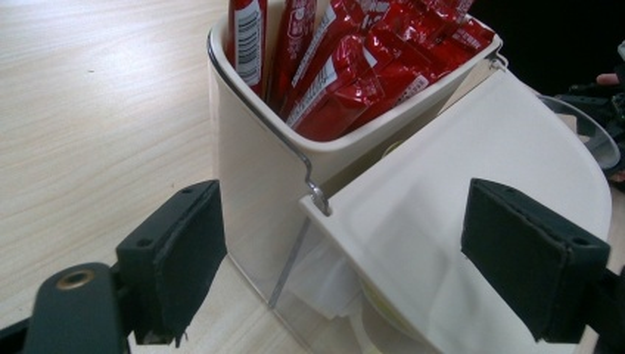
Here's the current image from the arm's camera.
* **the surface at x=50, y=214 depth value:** 19.2 cm.
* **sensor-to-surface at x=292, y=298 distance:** 16.2 cm.
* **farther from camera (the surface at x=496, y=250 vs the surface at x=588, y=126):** The surface at x=588, y=126.
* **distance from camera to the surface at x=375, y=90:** 9.2 cm.
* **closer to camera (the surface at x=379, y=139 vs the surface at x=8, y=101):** The surface at x=379, y=139.
